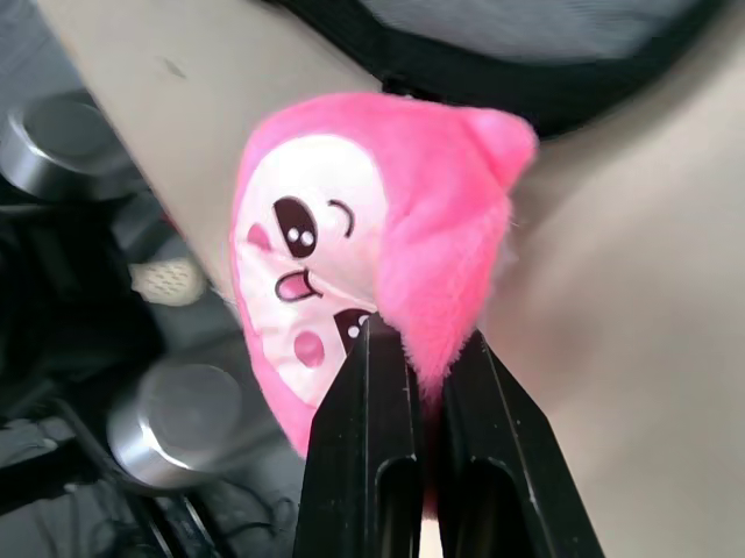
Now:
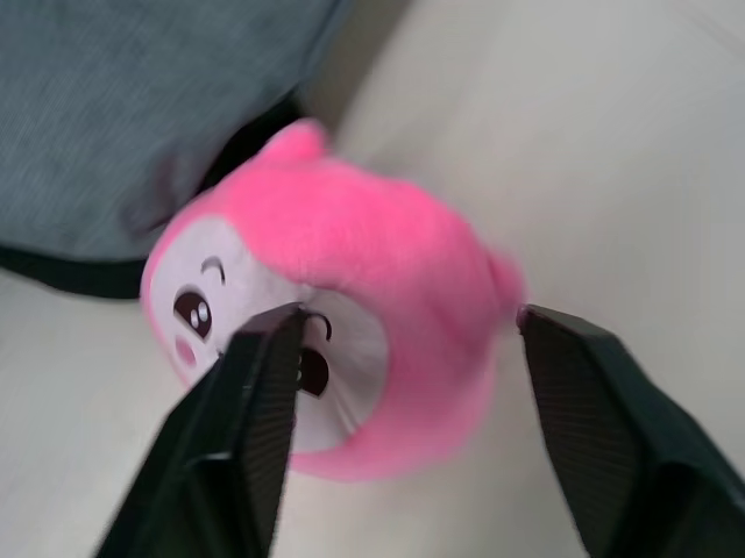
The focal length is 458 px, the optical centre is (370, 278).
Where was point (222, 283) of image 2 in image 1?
moved
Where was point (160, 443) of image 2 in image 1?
on the gripper
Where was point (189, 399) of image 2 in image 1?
on the gripper
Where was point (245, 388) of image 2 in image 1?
on the gripper
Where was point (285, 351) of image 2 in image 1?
on the gripper
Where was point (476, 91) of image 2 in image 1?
out of view
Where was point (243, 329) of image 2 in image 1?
on the gripper
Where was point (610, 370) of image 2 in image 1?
on the gripper
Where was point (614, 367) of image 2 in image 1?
on the gripper
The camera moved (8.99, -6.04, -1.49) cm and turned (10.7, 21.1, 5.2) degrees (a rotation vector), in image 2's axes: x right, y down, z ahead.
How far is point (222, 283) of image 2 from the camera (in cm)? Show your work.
Same point in image 1: it moved, so can't triangulate
Depth ≈ 10.9 cm
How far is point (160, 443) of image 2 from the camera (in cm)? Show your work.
Same point in image 1: it moves with the camera, so can't triangulate
Depth ≈ 6.5 cm
